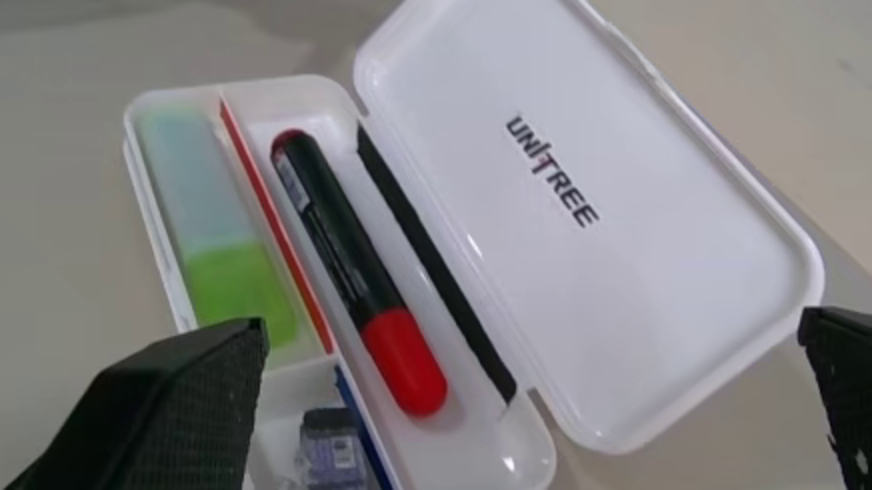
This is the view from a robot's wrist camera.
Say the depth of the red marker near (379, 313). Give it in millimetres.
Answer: Somewhere near 247 millimetres.
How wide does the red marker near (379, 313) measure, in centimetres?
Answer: I'd say 1.6 centimetres.
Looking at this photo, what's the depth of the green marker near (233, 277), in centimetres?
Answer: Around 24.7 centimetres.
